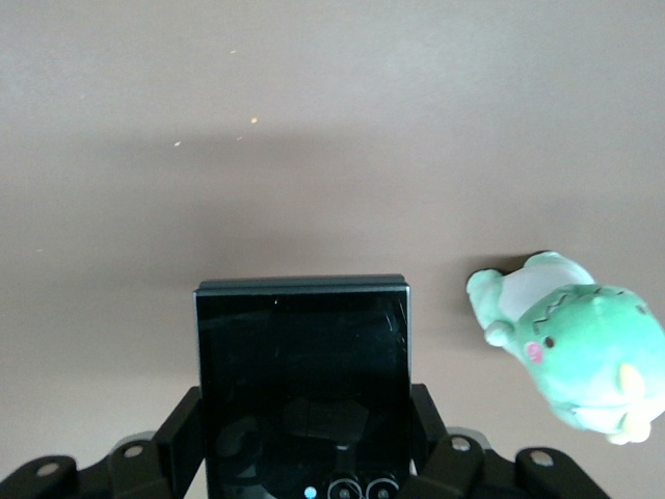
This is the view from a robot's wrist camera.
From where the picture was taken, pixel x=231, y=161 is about 40.6 cm away.
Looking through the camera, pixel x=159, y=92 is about 38.4 cm away.
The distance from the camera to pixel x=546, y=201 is 41.2 cm.
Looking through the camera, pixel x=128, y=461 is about 10.4 cm away.
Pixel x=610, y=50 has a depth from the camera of 36.2 cm.
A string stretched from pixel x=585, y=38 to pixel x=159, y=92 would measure 39.7 cm.
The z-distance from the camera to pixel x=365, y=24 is 35.9 cm.
